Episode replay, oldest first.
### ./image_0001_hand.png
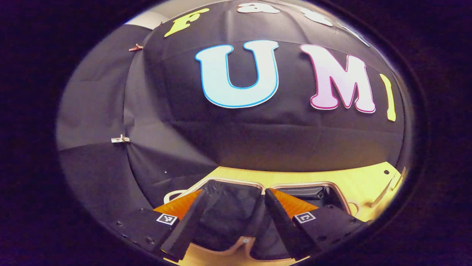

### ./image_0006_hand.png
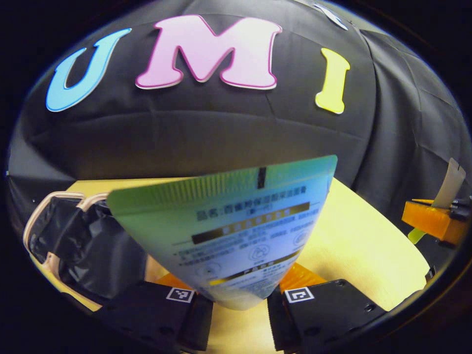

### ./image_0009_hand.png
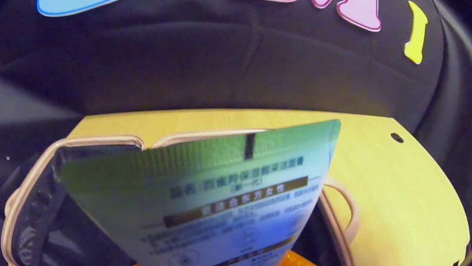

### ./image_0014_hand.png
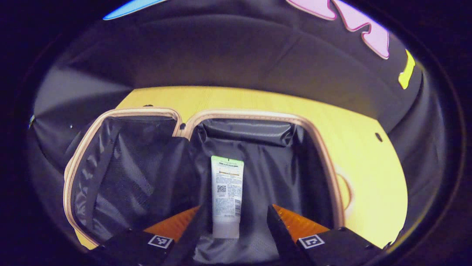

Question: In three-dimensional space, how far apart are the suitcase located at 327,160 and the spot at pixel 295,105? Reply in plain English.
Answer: 25.6 centimetres or so.

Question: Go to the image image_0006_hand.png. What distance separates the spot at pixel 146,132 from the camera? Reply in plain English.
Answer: It's about 35.5 centimetres away.

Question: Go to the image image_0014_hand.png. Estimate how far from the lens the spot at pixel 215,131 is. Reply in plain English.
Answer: 25.4 centimetres or so.

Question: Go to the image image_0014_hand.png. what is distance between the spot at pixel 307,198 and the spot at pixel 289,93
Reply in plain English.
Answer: Approximately 33.4 centimetres.

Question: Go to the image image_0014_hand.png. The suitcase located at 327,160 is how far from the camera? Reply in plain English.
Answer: Somewhere near 18.0 centimetres.

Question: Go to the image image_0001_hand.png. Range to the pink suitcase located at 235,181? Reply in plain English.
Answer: 37.4 centimetres, roughly.

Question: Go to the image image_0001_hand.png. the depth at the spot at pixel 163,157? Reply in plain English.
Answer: Around 51.3 centimetres.

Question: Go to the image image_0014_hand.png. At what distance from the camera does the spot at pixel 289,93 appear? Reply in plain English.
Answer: Maybe 39.2 centimetres.

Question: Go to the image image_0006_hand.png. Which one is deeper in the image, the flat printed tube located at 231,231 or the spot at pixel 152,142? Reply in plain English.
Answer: the spot at pixel 152,142

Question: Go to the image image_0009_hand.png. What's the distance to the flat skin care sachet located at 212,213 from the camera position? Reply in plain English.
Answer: Estimated at 4.4 centimetres.

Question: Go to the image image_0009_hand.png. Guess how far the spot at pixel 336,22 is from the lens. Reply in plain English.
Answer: Somewhere near 29.5 centimetres.

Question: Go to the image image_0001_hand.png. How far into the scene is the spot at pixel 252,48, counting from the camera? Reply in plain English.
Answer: The depth is 32.3 centimetres.

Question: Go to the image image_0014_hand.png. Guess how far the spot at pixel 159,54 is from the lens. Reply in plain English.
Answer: Roughly 25.2 centimetres.

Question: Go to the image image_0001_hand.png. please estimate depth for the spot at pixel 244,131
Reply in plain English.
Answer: I'd say 45.5 centimetres.

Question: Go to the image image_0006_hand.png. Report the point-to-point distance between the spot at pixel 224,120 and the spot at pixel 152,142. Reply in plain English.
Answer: Estimated: 20.8 centimetres.

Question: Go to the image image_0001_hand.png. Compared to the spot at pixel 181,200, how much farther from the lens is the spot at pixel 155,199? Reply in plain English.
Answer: 32.6 centimetres farther.

